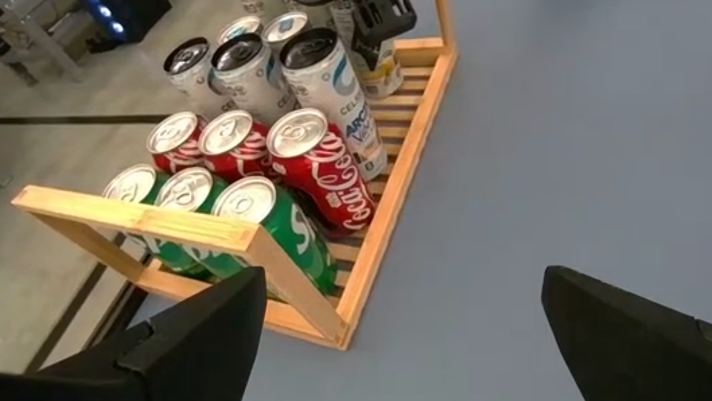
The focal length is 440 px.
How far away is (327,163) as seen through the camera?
0.338 metres

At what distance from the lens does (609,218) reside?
35.5 cm

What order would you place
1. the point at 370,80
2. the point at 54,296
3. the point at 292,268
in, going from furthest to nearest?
1. the point at 54,296
2. the point at 370,80
3. the point at 292,268

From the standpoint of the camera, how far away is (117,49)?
3390 mm

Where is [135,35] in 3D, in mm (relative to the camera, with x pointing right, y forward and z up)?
(-1778, 3548, 1328)

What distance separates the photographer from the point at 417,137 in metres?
0.449

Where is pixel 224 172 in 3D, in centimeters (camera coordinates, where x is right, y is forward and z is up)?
(-10.9, 36.5, 2.3)

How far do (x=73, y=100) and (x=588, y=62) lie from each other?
3.480m

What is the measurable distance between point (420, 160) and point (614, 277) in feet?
0.690

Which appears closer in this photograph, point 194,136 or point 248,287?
point 248,287

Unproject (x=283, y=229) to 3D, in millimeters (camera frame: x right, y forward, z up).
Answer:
(-50, 304, -20)

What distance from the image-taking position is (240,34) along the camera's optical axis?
40.2cm

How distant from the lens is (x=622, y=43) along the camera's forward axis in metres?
0.473

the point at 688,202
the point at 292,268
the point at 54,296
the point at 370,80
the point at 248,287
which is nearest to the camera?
the point at 248,287

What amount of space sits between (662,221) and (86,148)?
291.3cm

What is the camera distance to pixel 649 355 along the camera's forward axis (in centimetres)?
7.1

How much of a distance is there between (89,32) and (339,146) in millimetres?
4309

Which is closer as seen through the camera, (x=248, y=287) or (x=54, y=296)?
(x=248, y=287)

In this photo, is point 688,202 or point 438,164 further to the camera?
point 438,164

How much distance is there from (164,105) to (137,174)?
8.110 ft

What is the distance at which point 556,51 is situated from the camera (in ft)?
1.631

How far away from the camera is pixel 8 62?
145.98 inches

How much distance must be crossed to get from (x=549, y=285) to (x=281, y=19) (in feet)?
1.372
